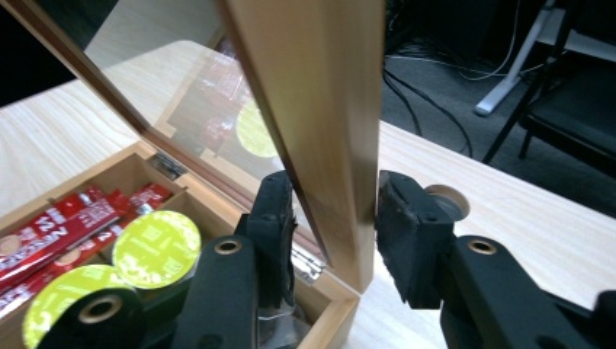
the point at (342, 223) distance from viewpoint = 9.3 centimeters.
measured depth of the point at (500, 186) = 34.8 centimeters.
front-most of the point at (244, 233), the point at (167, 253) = The point at (244, 233).
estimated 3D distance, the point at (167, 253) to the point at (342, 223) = 15.5 centimeters.
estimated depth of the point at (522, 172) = 125.2 centimeters.
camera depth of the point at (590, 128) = 76.0 centimeters.
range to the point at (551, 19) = 141.1 centimeters.
